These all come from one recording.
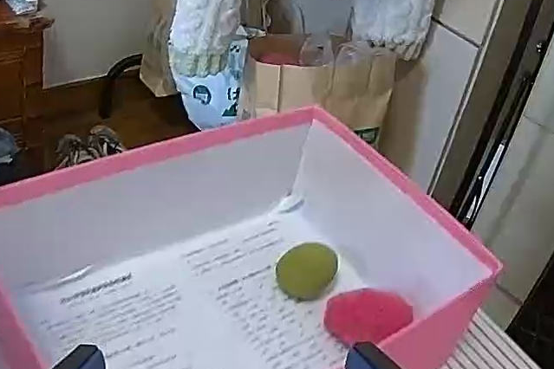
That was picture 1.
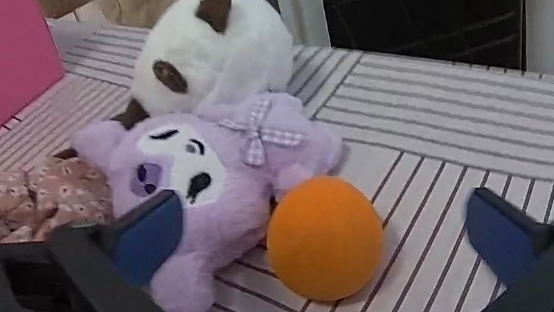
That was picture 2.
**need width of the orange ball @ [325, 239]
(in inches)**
1.6in

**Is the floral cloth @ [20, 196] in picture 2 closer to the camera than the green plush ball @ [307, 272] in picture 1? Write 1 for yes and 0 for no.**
1

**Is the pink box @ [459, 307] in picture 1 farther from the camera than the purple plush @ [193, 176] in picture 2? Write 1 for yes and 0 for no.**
1

